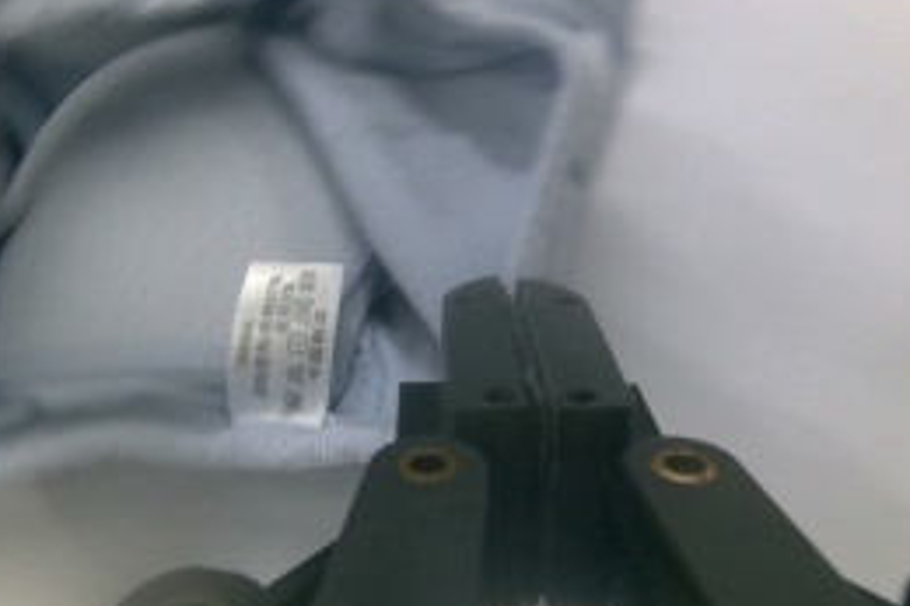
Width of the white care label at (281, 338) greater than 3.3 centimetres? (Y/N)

N

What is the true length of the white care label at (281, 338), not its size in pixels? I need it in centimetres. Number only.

3.2

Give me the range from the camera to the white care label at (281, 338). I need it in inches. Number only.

5.6

